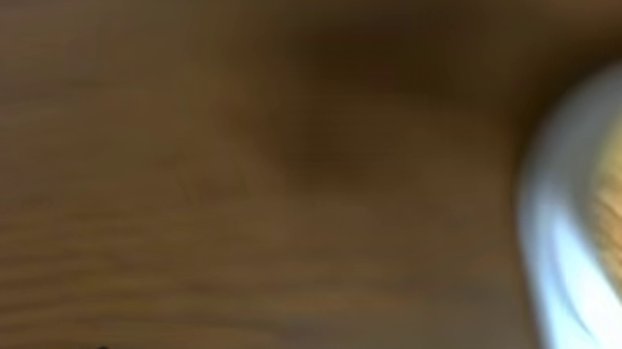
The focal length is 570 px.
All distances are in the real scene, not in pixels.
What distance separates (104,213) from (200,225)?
0.165ft

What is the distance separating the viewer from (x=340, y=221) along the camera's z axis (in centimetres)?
28.4

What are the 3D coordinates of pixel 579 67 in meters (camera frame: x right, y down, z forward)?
(0.138, -0.055, 0.276)

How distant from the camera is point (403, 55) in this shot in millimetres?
294

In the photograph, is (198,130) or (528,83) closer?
(528,83)

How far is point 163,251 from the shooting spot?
0.298 m

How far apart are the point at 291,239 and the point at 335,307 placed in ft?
0.131

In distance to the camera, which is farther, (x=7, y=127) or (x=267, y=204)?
(x=7, y=127)

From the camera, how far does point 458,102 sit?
0.933ft

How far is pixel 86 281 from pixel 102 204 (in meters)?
0.039

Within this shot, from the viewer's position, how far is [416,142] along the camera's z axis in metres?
0.284

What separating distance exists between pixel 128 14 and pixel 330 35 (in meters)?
0.110

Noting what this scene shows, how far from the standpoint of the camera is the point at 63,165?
1.037ft

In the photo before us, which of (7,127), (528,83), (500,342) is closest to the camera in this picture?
(500,342)

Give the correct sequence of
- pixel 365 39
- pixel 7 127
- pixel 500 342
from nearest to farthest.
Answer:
pixel 500 342, pixel 365 39, pixel 7 127

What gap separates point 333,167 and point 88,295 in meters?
0.137

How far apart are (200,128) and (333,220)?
84 mm

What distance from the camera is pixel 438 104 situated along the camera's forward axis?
0.286 m

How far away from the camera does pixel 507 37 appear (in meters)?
0.286

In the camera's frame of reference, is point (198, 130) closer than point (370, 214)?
No

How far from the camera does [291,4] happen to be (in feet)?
1.022

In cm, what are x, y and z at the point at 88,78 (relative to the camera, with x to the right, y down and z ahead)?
(-11.5, -5.1, 32.4)

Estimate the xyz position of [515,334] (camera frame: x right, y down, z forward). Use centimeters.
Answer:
(9.8, 7.6, 25.8)
